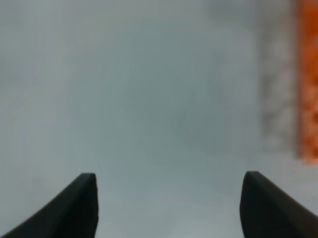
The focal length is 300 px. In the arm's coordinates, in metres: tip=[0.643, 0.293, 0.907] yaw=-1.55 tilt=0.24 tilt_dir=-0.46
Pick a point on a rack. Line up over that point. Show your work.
Rack: at (308, 80)
Where the gripper would land: (145, 118)
Gap right in the picture ≈ 0.157 m
Gap up in the picture ≈ 0.034 m
Picture right, in the arm's axes = (cos(yaw), sin(yaw)) = (cos(-1.55), sin(-1.55)) = (0.021, -1.000)
Picture up, in the arm's axes = (-sin(yaw), cos(yaw)) = (1.000, 0.021)
Move = gap right × picture right + gap up × picture up = 0.157 × (0.021, -1.000) + 0.034 × (1.000, 0.021) = (0.037, -0.156) m
Target = tip + move = (0.643, 0.293) + (0.037, -0.156) = (0.680, 0.137) m
Length of the move = √(0.037² + (-0.156)²) = 0.160 m
Already lined up (within 0.02 m)? 0.160 ≥ 0.02, so no
